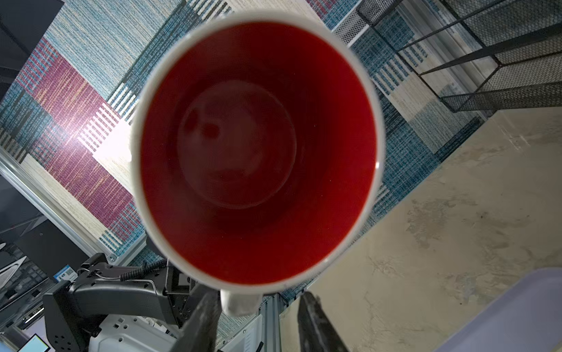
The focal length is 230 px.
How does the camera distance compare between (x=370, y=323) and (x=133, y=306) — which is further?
(x=370, y=323)

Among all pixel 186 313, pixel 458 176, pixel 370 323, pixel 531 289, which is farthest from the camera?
pixel 458 176

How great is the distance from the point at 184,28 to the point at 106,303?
0.582 meters

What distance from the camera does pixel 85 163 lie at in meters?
0.611

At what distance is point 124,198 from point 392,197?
76.2 centimetres

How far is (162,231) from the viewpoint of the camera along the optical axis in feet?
0.229

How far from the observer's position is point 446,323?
34.1 centimetres

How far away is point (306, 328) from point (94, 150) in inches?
29.95

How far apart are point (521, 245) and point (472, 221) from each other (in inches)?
3.17

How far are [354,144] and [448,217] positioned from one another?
46.7 centimetres

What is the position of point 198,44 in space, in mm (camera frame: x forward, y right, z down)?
(64, -24, -35)

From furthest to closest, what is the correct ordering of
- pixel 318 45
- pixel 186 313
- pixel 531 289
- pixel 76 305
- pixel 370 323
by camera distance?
1. pixel 370 323
2. pixel 76 305
3. pixel 531 289
4. pixel 186 313
5. pixel 318 45

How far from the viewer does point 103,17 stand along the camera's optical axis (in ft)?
1.792

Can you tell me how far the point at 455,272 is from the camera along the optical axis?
0.384 metres

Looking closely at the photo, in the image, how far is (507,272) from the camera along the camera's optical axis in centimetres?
33.5

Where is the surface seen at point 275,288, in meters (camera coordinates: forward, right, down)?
(0.077, -0.002, 0.034)

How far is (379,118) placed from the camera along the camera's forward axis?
8.3cm

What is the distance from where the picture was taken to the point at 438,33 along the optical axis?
576 mm

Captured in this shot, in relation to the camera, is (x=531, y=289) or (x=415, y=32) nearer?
(x=531, y=289)

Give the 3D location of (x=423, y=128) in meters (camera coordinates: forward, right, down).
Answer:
(0.648, 0.367, -0.118)

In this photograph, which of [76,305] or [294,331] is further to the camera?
[294,331]

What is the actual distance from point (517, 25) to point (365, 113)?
1.928 ft

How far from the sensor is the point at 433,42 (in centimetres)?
59.7
